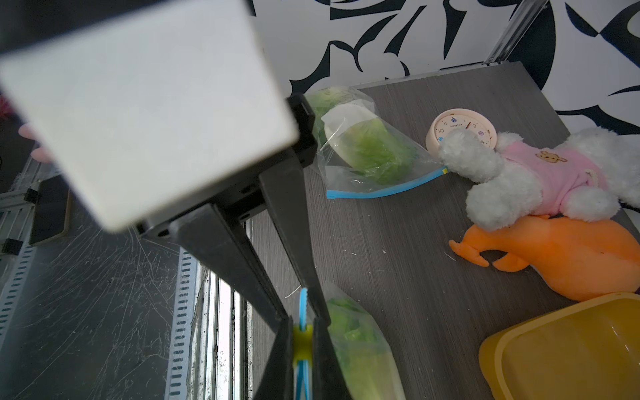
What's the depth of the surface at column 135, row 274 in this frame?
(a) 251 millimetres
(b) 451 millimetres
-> (b)
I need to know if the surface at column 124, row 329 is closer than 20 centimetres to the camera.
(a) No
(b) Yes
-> (a)
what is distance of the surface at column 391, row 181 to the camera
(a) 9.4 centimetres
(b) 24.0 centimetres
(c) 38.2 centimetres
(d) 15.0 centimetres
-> (c)
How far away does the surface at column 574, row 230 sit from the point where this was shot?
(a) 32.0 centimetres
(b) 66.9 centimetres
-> (a)
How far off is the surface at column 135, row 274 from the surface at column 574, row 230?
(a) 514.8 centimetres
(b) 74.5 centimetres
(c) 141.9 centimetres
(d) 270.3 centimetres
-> (b)
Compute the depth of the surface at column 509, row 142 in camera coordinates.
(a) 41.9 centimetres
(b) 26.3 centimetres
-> (a)
